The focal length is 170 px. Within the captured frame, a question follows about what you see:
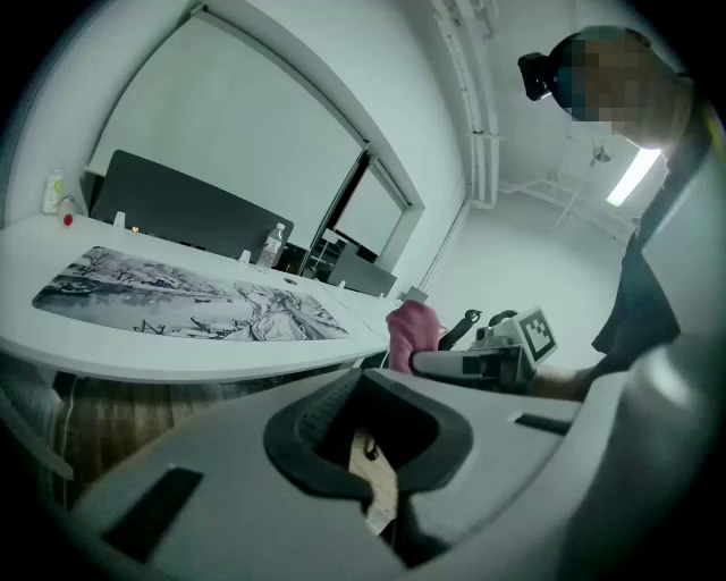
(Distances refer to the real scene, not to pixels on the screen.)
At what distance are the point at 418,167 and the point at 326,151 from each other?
834 mm

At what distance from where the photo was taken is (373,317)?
0.924 meters

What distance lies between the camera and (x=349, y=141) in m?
0.909

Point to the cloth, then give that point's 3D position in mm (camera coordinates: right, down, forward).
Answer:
(411,335), at (58, 58, 196)

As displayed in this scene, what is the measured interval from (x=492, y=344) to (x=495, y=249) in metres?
2.861

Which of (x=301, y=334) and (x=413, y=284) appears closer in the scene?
(x=301, y=334)

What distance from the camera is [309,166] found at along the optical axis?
833 millimetres

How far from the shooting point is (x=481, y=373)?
14.8 cm

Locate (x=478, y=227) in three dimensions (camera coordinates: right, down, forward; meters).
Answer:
(1.878, -0.969, 2.410)

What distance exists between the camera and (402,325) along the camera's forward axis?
207 mm

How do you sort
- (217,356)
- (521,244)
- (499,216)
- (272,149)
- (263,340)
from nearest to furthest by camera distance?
(217,356) → (263,340) → (272,149) → (521,244) → (499,216)

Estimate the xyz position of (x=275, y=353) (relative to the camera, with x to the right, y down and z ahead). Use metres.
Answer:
(-0.182, 0.139, 0.322)

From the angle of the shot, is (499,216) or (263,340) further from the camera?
(499,216)

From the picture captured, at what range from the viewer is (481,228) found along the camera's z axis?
2383 mm

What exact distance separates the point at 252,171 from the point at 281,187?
0.176 metres

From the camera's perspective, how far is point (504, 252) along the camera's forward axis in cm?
215.9

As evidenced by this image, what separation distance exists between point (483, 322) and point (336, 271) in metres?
2.311

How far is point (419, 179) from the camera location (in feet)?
4.430
